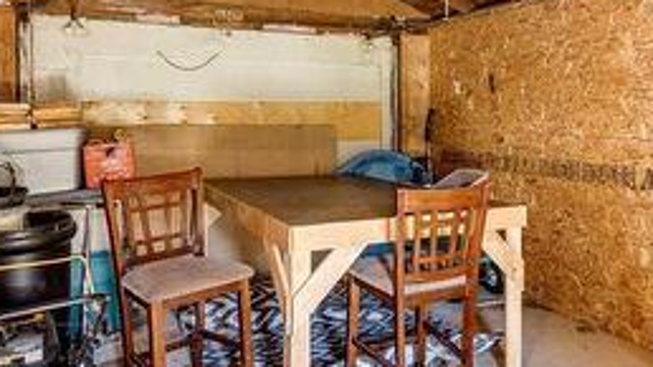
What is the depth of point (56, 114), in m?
3.984
